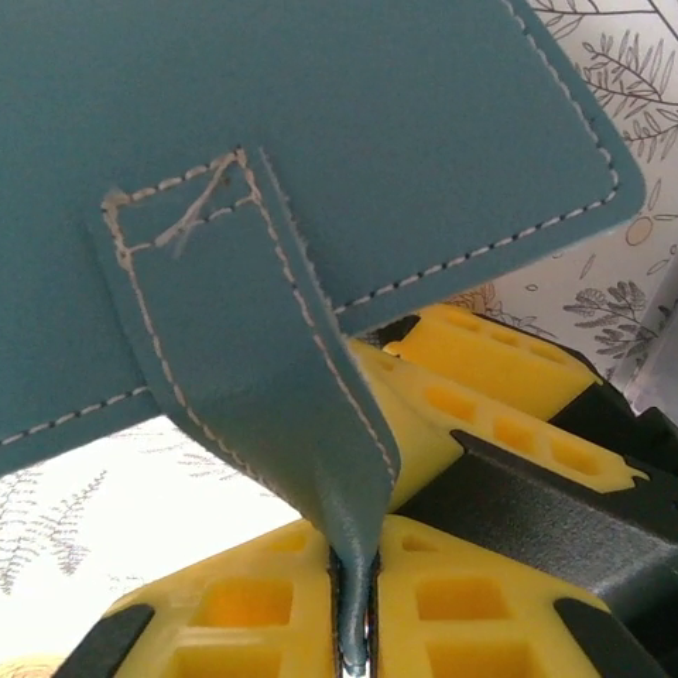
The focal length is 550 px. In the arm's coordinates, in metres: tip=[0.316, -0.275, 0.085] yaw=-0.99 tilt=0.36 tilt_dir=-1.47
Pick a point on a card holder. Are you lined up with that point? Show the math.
Card holder: pixel (310, 141)
Spot straight below the gripper: (267, 328)
Error right in the picture: about -0.002 m
Error up in the picture: about 0.065 m
Picture right, in the arm's axes = (cos(yaw), sin(yaw)) = (cos(-0.99), sin(-0.99)) = (0.549, -0.836)
Picture up, in the arm's axes = (-sin(yaw), cos(yaw)) = (0.836, 0.549)
Move = error right * picture right + error up * picture up = -0.002 * (0.549, -0.836) + 0.065 * (0.836, 0.549) = (0.053, 0.037) m
New position = tip + move = (0.316, -0.275) + (0.053, 0.037) = (0.369, -0.238) m
Length of the move = sqrt(0.053^2 + 0.037^2) = 0.065 m
Lined up (within 0.02 m)? 0.065 >= 0.02, so no
